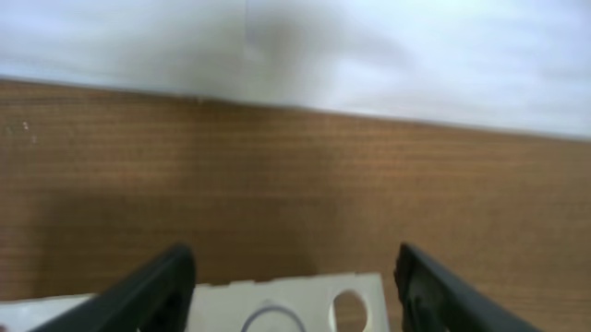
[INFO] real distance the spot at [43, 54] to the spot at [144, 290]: 207 mm
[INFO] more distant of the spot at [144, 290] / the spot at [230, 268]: the spot at [230, 268]
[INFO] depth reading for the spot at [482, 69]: 207 mm
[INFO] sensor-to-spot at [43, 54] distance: 195 mm
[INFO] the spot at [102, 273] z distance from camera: 184 mm
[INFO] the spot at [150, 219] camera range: 201 mm
